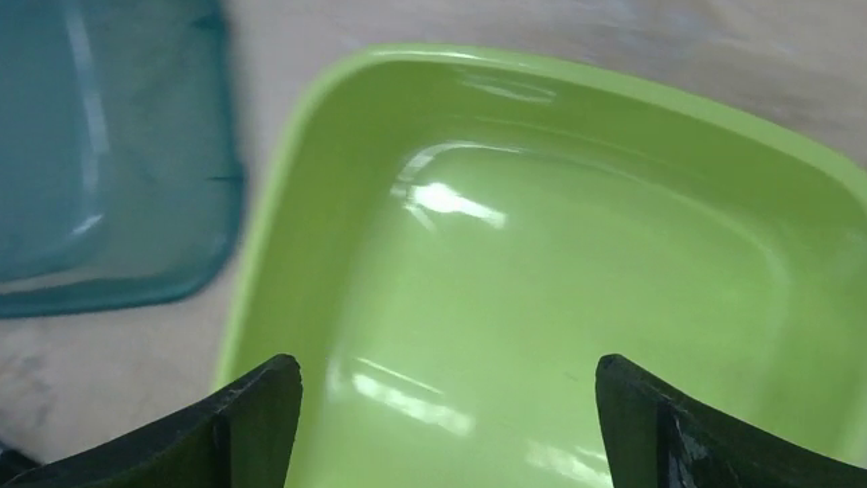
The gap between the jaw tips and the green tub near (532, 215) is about 192 millimeters.
